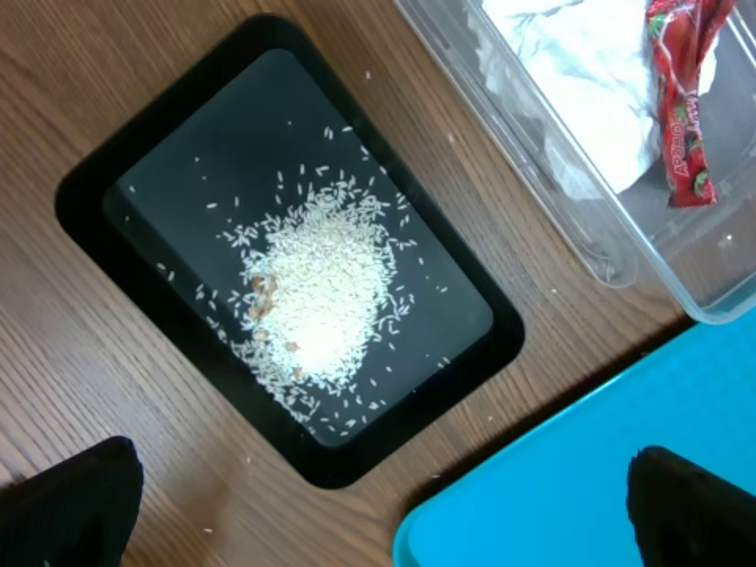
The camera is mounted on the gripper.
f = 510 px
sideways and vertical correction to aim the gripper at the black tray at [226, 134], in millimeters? left: 110 mm, up: 13 mm
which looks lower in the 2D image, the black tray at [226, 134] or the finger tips the finger tips
